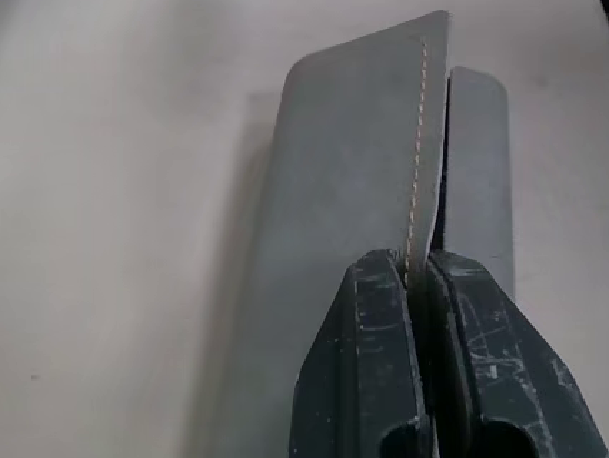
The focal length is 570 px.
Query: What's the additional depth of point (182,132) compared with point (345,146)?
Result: Roughly 5.9 centimetres
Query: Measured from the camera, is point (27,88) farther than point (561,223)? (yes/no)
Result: Yes
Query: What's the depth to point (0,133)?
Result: Roughly 18.5 centimetres
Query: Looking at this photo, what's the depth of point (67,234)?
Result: Roughly 17.1 centimetres
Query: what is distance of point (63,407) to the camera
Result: Roughly 15.2 centimetres
